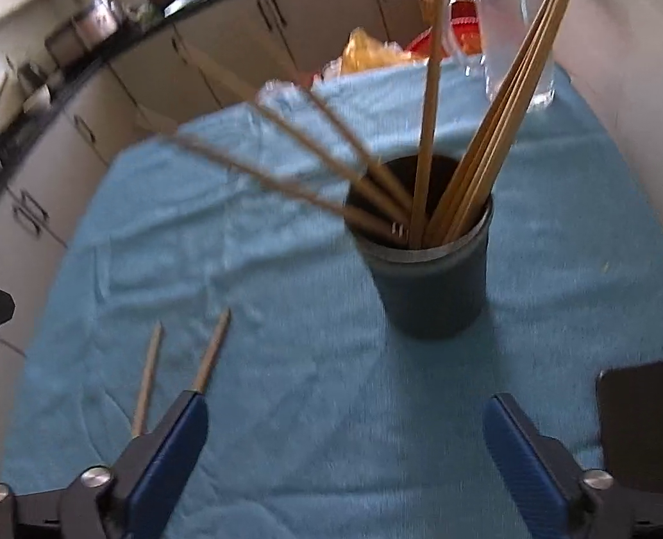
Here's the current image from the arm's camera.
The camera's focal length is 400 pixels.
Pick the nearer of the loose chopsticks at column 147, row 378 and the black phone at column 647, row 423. The black phone.
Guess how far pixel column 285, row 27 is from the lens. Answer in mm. Approximately 1220 mm.
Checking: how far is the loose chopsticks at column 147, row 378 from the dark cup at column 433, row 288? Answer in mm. Approximately 256 mm.
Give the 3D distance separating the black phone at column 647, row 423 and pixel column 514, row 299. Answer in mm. Approximately 129 mm.
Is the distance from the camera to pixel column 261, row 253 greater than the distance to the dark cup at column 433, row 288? Yes.
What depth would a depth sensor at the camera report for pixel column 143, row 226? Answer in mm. Approximately 446 mm.
